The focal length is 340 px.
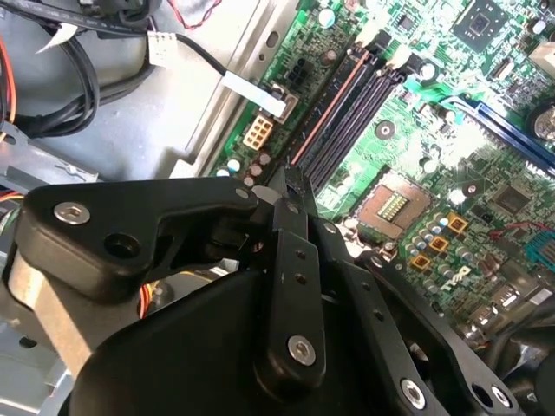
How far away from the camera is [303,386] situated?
5.9 centimetres

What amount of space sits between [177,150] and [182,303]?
17.9cm

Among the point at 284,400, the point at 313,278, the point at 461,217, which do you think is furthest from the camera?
the point at 461,217

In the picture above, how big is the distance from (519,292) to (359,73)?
0.204 meters

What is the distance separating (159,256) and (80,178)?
0.116 m

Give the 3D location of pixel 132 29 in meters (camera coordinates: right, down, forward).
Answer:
(-0.071, -0.088, 0.168)

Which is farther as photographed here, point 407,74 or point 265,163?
point 265,163

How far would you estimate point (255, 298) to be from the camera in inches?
3.17

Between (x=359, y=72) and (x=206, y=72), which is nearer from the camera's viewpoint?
(x=359, y=72)

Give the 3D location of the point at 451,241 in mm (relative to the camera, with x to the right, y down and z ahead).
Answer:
(127, 25, 247)

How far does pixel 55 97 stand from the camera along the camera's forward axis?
21.2cm

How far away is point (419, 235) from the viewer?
0.244 metres

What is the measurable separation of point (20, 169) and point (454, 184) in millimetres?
257

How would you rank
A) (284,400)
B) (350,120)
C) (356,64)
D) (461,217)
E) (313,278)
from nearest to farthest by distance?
1. (284,400)
2. (313,278)
3. (356,64)
4. (350,120)
5. (461,217)

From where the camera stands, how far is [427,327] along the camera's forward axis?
0.313 ft

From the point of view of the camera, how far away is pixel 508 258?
253 millimetres

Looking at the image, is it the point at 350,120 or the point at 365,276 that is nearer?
the point at 365,276

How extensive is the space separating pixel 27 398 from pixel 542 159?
0.285m

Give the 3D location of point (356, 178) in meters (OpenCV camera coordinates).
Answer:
(0.053, -0.019, 0.225)

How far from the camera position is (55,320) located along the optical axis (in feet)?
0.210

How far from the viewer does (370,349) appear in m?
0.073

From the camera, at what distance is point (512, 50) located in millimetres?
190
